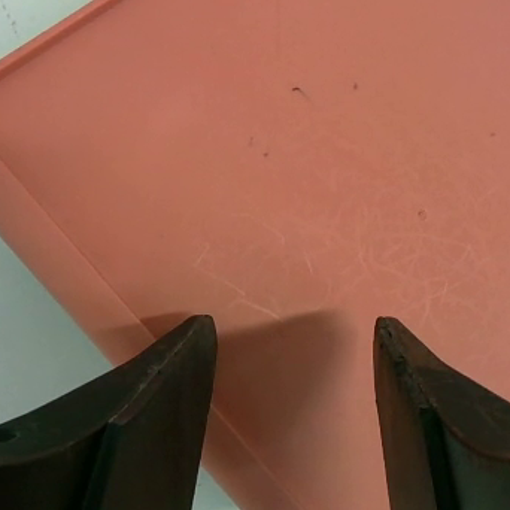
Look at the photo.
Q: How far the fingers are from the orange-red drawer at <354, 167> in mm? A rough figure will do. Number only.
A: 50
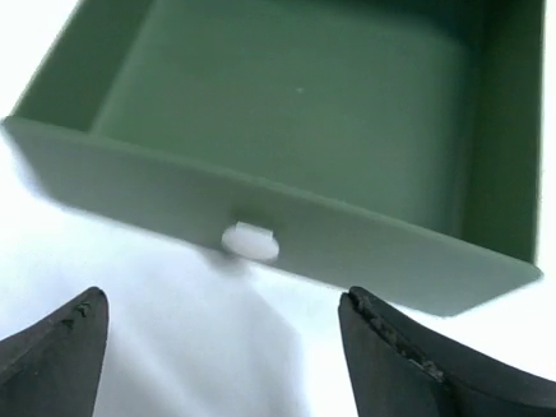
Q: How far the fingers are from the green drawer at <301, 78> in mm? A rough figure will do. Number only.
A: 152
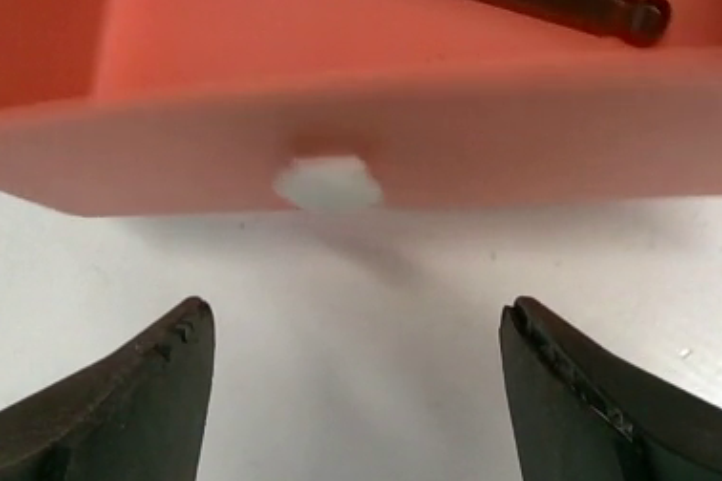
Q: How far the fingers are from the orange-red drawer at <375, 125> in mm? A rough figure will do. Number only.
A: 38
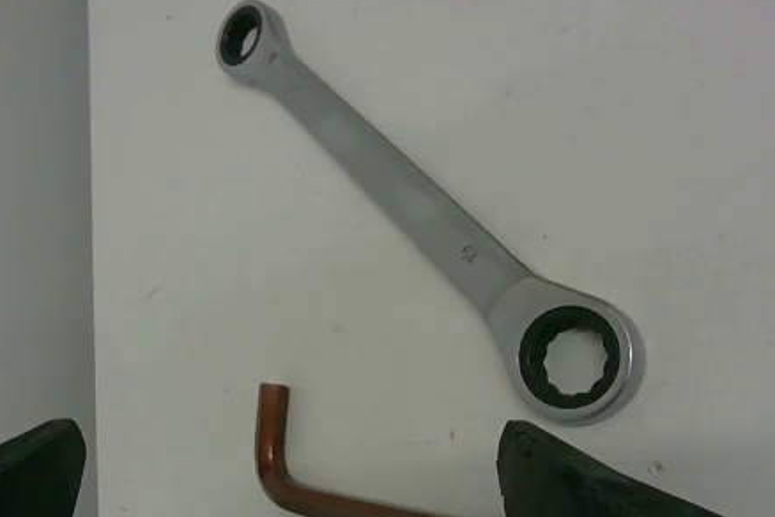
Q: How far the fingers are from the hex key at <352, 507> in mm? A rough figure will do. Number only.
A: 94
